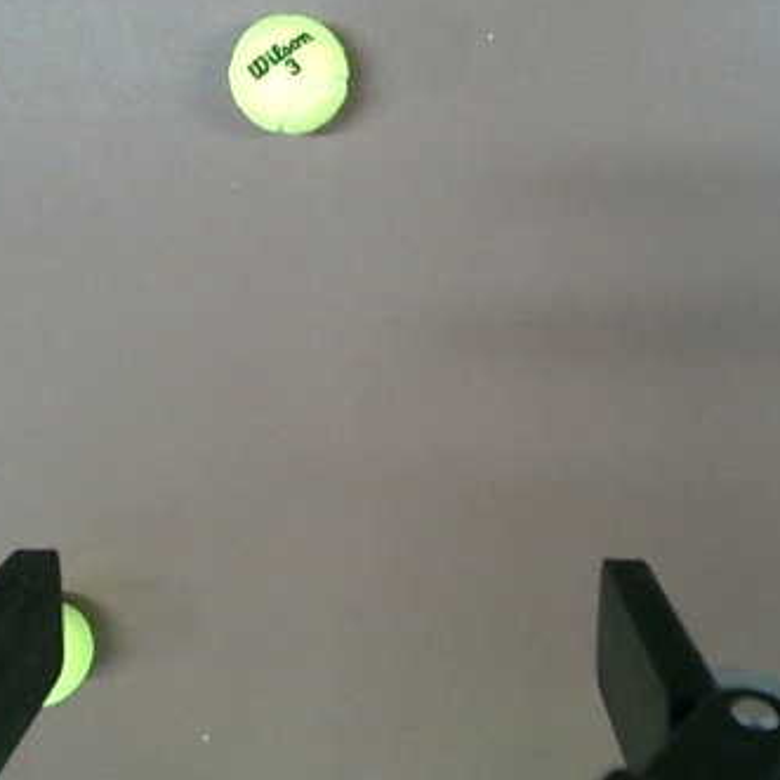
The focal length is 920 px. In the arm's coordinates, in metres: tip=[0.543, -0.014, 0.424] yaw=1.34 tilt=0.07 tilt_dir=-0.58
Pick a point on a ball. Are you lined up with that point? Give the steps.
Ball: at (291, 71)
Where the gripper would land: (390, 257)
Offset right in the picture ≈ -0.052 m
Offset up in the picture ≈ 0.115 m
Picture right, in the arm's axes = (cos(yaw), sin(yaw)) = (cos(1.34), sin(1.34)) = (0.229, 0.973)
Picture up, in the arm's axes = (-sin(yaw), cos(yaw)) = (-0.973, 0.229)
Move = offset right × picture right + offset up × picture up = -0.052 × (0.229, 0.973) + 0.115 × (-0.973, 0.229) = (-0.124, -0.024) m
Target = tip + move = (0.543, -0.014) + (-0.124, -0.024) = (0.419, -0.038) m
Distance to move = √((-0.124)² + (-0.024)²) = 0.126 m
Lined up (within 0.02 m)? 0.126 ≥ 0.02, so no
